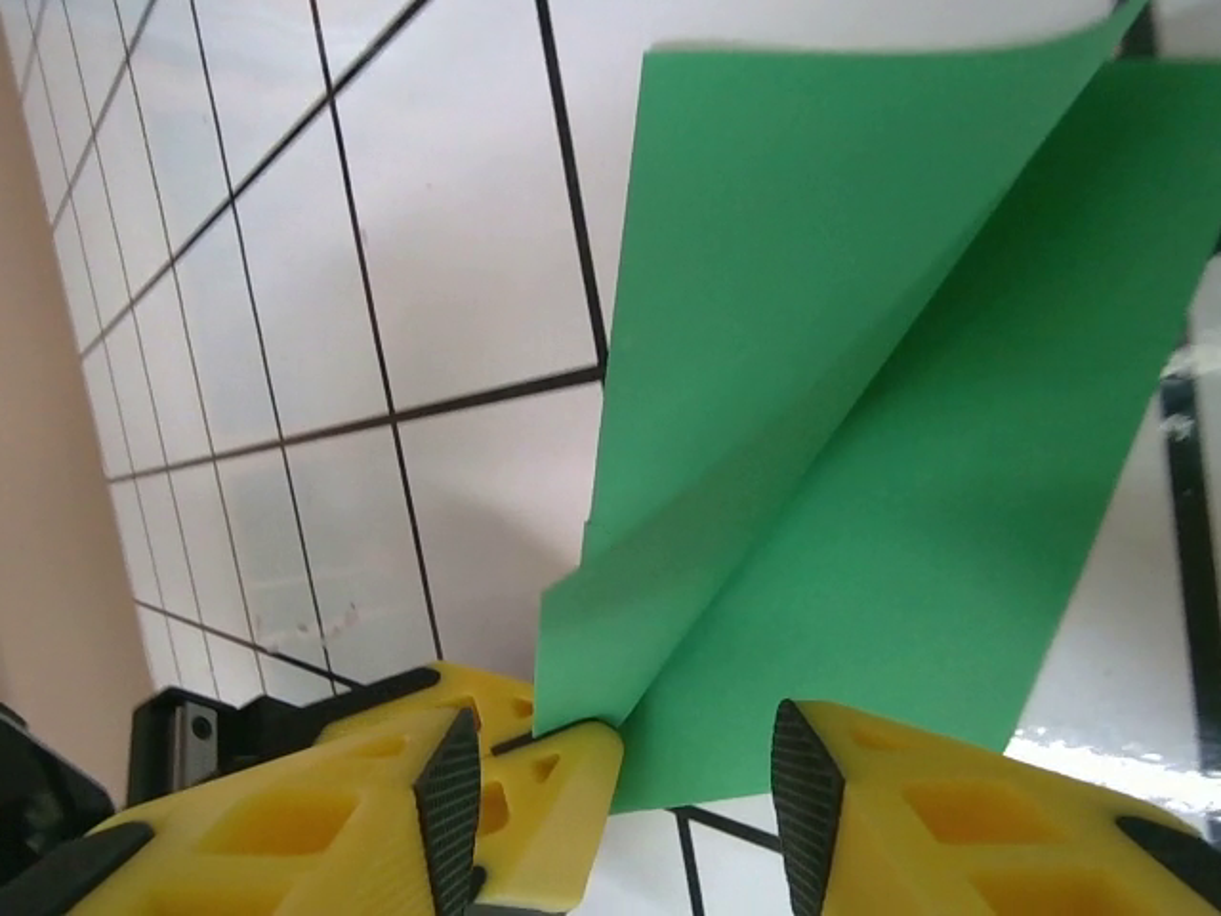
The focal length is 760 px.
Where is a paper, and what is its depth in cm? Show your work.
Pixel: (863, 449)
Opposite edges: (611, 357), (1125, 454)
Size in the image = √((1125 − 611)² + (454 − 357)²) = 523 px
Real size ≈ 9.2 cm
Distance = focal length × real size / size in the image = 760 × 9.2 / 523 = 13.4 cm
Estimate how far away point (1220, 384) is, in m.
0.088
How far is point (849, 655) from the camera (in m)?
0.132
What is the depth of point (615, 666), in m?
0.153
